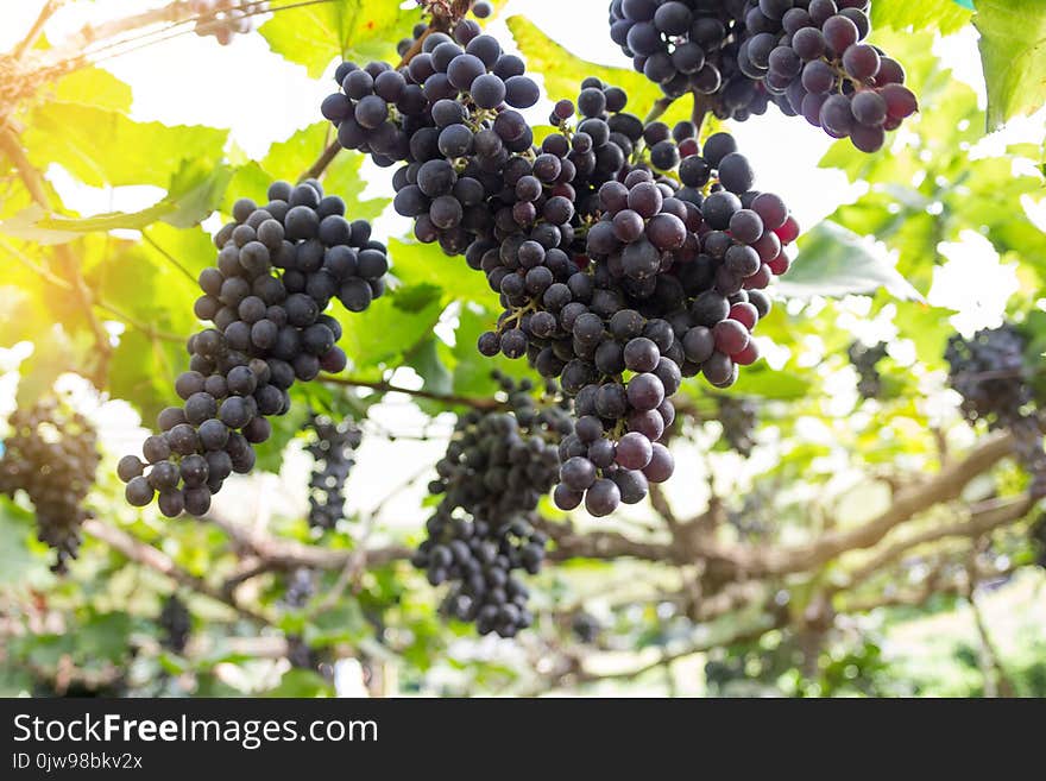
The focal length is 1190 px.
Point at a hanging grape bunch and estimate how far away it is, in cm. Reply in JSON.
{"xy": [580, 240], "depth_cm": 55.1}
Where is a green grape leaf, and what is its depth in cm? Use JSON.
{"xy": [115, 145], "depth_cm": 73.9}
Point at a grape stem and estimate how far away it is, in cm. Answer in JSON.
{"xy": [415, 394], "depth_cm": 84.5}
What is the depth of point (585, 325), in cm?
51.2
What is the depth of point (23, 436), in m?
0.959
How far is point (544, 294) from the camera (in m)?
0.529
